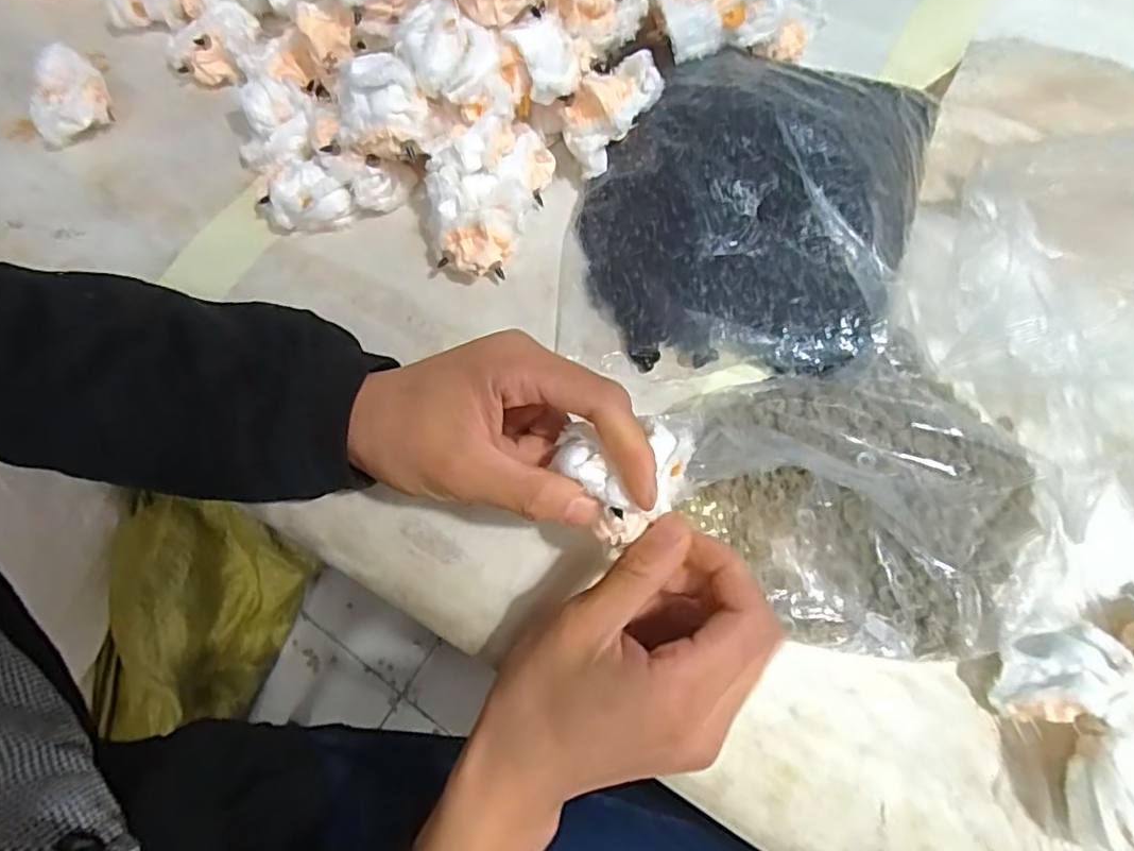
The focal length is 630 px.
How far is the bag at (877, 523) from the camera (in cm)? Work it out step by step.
Opposite edges: (681, 506), (1043, 504)
Physical size: about 17.5 cm
Size in pixels = sqrt((1043 - 681)^2 + (506 - 504)^2) = 362 px
Distance from the camera = focal length * physical size / size in pixels = 630 * 17.5 / 362 = 30.5 cm
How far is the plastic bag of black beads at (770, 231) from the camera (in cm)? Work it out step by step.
Opposite edges: (574, 217), (914, 217)
Physical size: about 19.7 cm
Size in pixels = 914 - 574 = 340 px
Distance from the camera = focal length * physical size / size in pixels = 630 * 19.7 / 340 = 36.5 cm
